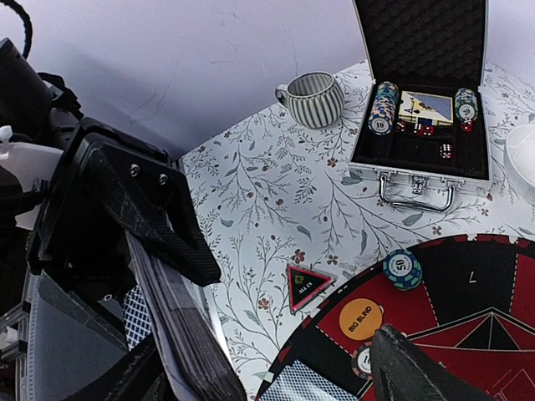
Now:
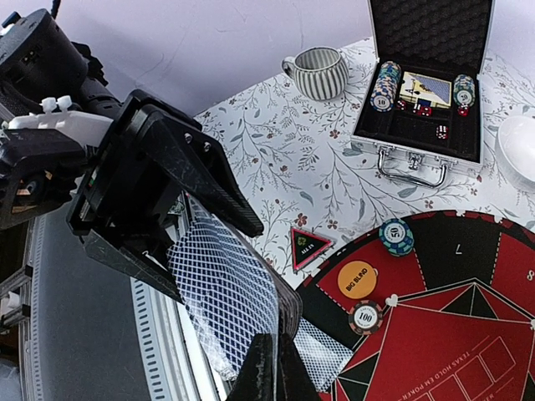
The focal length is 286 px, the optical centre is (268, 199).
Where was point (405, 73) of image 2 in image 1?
[403, 92]
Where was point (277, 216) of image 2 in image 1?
[273, 253]
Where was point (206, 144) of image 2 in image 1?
[162, 176]
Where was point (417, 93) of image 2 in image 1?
[417, 112]
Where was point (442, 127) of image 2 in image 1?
[446, 145]
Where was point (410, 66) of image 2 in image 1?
[408, 84]
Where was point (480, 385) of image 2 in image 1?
out of view
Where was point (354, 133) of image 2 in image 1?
[352, 159]
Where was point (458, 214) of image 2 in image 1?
[469, 238]
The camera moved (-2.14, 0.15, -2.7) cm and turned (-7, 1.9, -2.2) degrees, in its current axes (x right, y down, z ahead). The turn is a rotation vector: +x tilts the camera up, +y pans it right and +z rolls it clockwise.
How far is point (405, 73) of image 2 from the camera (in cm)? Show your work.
Match in image 1: (403, 92)
Lens distortion: too large to triangulate
Depth by eye ≈ 44.0 cm
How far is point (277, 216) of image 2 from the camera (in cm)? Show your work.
Match in image 1: (273, 253)
Lens distortion: small
Without the rotation = (273, 253) rotated by (7, -1.9, 2.2) degrees = (262, 217)
Disparity in x = 262 - 277 = -15 px
Pixels from centre = 262 - 268 = -6 px
Depth = (focal length · move right - pixels from centre · move ahead) / disparity = (286 · (-2.14) - (-6) · (-2.7)) / (-15) = (-612.04 - 16.2) / (-15) = -628.24 / (-15) = 41.9 cm
